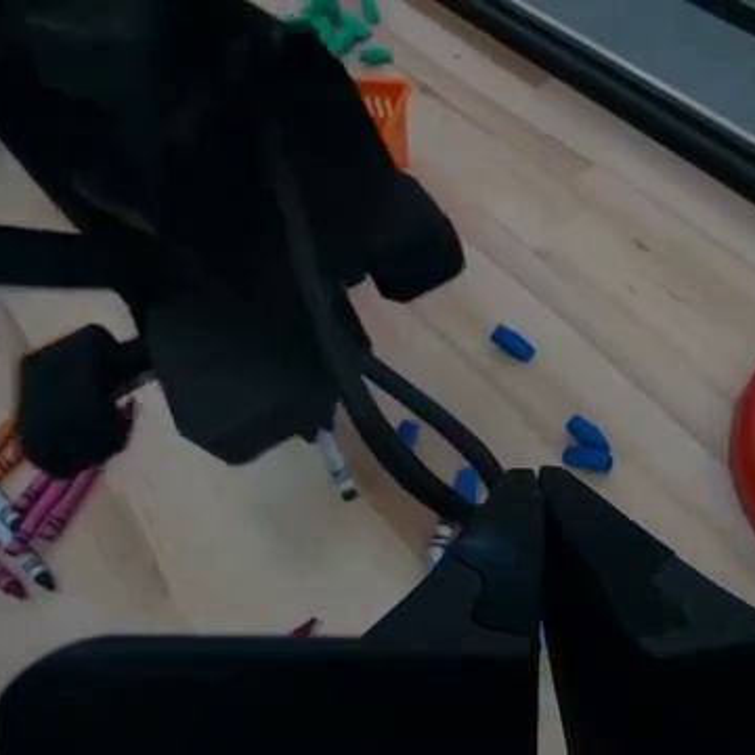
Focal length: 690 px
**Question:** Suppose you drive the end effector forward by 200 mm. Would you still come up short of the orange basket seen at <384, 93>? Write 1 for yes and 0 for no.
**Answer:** 1

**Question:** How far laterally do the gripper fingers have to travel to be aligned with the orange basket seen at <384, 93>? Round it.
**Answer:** 0.06 m left, more or less.

